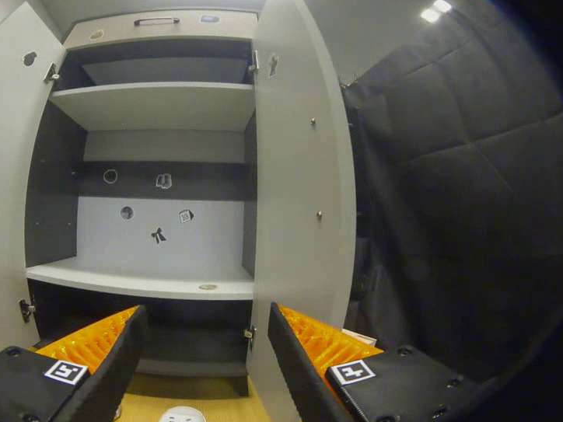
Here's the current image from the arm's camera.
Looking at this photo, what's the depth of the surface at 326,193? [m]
0.206
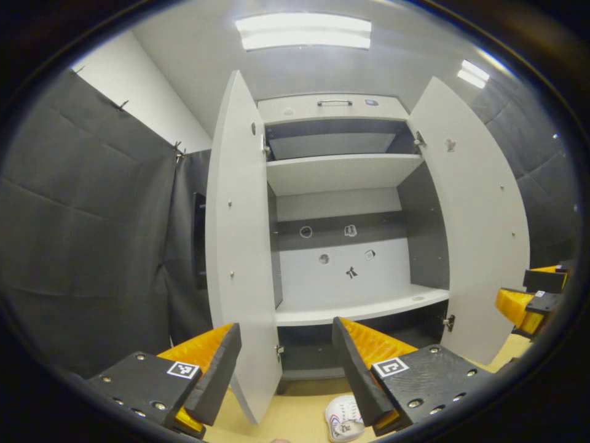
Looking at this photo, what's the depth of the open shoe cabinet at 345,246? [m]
0.637
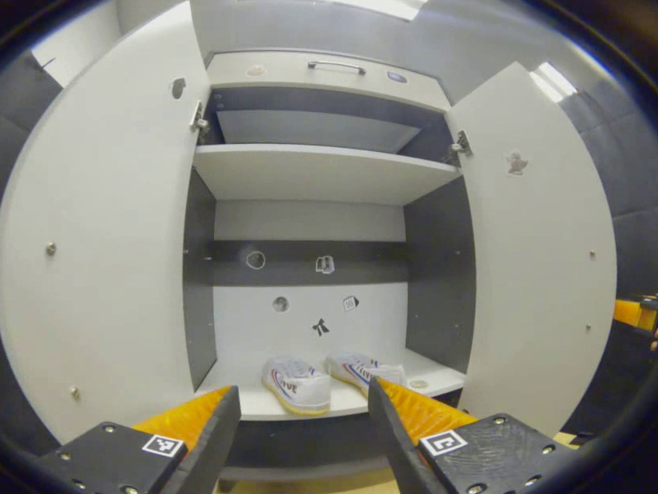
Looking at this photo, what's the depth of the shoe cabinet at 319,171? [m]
0.450
